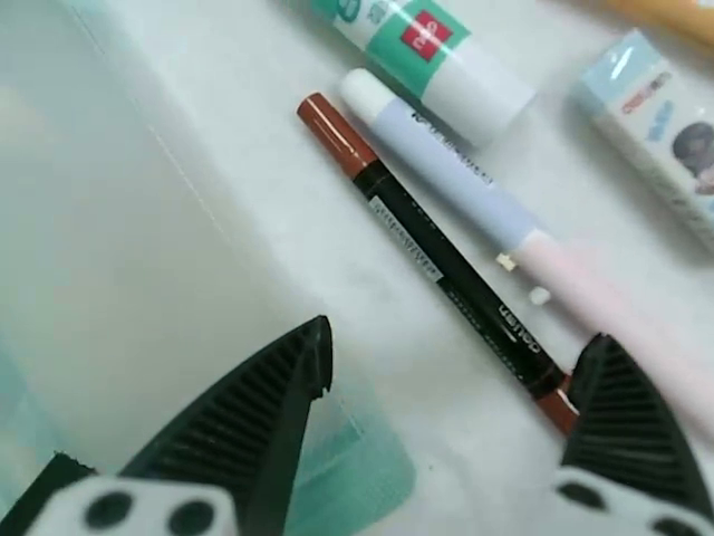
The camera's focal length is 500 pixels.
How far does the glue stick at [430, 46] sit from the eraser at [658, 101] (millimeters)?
59

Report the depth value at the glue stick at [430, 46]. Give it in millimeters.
134

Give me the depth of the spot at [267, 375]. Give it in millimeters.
107

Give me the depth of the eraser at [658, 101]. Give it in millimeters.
127

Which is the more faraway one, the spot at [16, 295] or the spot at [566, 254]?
spot at [16, 295]

